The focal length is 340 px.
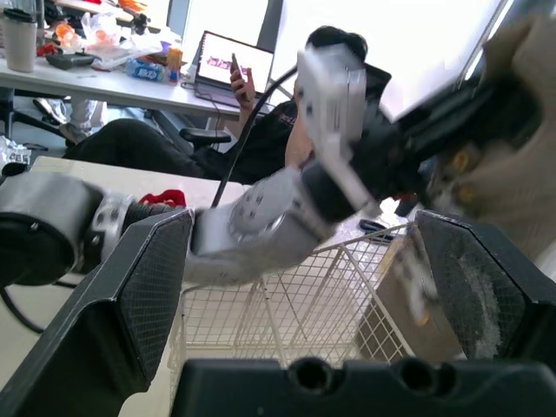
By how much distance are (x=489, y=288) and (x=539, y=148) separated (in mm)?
158

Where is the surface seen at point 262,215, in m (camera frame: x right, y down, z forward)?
(-0.011, 0.004, 0.225)

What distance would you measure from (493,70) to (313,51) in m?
0.102

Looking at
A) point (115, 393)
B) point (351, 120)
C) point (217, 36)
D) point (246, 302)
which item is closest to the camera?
point (115, 393)

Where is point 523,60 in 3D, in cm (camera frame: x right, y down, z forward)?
(12.8, -7.8, 17.6)

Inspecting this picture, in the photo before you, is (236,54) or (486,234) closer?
(486,234)

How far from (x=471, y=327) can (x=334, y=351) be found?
0.363 metres

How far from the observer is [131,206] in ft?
0.851

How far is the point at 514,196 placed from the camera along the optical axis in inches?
7.76

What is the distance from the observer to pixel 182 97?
123.0 cm

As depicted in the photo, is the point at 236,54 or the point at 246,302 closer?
the point at 246,302

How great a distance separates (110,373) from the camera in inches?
2.58

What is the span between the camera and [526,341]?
0.203ft

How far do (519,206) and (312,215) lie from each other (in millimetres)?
122

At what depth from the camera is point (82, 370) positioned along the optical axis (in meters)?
0.059

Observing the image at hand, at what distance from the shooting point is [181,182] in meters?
0.687

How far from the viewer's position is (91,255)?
0.785 feet

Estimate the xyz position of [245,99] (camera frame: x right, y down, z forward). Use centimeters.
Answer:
(-10.8, -35.0, 108.2)

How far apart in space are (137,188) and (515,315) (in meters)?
0.647

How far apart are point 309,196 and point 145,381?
16.1 centimetres

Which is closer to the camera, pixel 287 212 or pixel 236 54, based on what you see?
pixel 287 212

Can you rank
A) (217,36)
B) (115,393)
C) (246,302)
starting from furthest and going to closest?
1. (217,36)
2. (246,302)
3. (115,393)

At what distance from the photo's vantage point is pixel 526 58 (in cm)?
17.5
